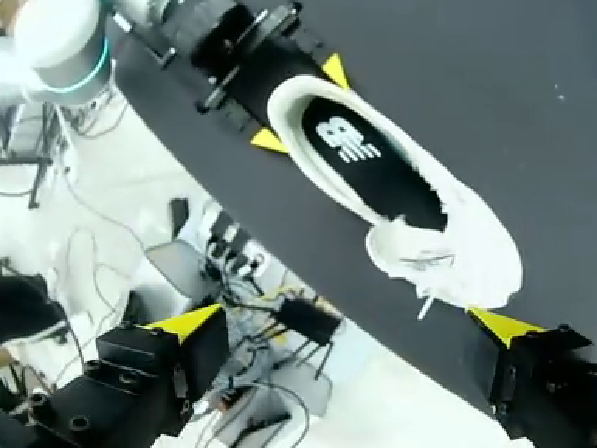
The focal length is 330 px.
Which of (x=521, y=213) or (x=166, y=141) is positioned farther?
(x=166, y=141)

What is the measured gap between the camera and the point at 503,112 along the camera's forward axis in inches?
11.04

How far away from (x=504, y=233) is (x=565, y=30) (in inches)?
10.42

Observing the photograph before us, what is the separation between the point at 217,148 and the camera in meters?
0.372

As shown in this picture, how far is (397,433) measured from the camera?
1.202 metres

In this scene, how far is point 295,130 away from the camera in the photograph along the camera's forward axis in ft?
0.899

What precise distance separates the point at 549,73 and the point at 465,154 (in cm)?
14.6

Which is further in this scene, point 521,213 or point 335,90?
point 521,213

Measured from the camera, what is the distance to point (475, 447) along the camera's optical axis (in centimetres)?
112.2

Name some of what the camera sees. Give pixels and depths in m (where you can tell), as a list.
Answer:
- shoe (469,251)
- insole (360,149): 0.291 m

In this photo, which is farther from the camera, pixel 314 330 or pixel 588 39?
pixel 314 330

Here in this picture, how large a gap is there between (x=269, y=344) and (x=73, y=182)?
1336 mm

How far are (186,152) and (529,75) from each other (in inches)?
16.21

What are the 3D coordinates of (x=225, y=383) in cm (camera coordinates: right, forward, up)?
(-24.4, 94.1, -50.6)

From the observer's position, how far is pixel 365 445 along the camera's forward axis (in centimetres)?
125.7

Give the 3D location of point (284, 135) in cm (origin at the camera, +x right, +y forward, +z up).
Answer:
(-1.2, 25.6, 7.0)

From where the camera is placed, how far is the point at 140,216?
136.9cm

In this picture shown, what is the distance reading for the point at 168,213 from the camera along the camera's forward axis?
1320 millimetres
